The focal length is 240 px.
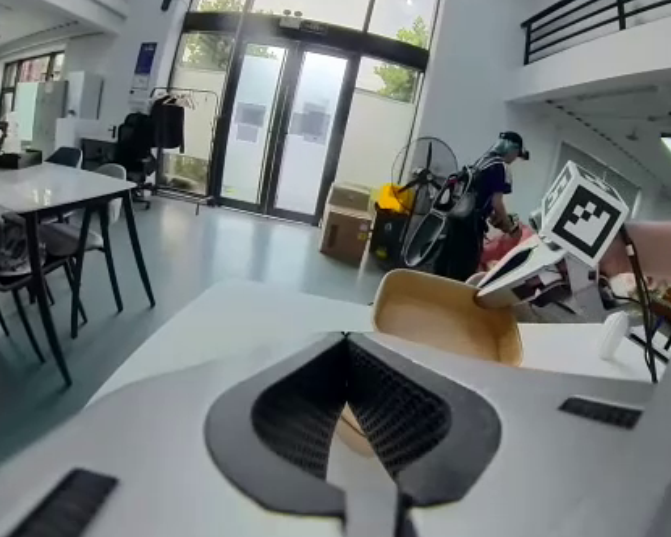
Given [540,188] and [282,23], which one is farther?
[540,188]

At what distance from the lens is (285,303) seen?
48.2 centimetres

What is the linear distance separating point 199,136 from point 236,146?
58.2cm

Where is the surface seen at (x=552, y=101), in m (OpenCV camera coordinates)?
(3.073, -2.173, 2.145)

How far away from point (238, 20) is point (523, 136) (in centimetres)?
429.5

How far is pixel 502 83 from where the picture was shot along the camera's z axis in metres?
2.213

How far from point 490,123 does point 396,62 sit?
151.8cm

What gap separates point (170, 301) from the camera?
1.450 m

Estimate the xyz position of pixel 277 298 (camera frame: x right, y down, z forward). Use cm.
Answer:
(-11.5, 6.1, 49.0)

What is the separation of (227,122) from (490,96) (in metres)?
3.605

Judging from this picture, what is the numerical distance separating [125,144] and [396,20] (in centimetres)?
392.3

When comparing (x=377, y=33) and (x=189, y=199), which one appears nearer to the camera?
(x=377, y=33)

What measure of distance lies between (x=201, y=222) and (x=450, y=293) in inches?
117.42

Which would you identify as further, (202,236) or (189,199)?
(189,199)

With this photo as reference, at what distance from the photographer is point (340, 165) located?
304.9 centimetres

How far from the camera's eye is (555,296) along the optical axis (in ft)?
0.709

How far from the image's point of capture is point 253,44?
228.3cm

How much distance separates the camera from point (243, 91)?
8.469ft

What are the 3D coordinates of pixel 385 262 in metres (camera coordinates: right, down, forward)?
(0.584, -0.057, 2.840)

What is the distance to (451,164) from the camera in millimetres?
2186

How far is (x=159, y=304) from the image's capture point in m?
1.383
